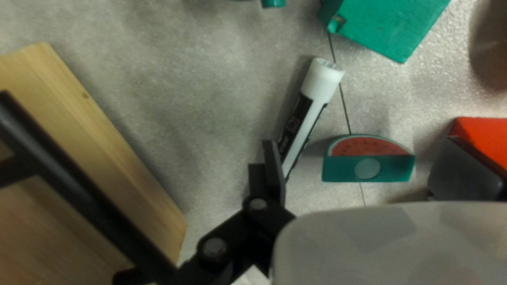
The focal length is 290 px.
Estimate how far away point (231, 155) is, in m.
0.201
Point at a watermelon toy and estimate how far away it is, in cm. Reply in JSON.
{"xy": [368, 169], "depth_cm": 16.9}
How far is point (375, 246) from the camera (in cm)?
7.4
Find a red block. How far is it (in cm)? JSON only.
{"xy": [486, 139], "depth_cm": 16.2}
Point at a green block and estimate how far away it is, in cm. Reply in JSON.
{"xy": [390, 24], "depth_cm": 12.0}
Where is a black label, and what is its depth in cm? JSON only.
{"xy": [306, 110], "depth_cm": 16.1}
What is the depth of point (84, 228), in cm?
13.8
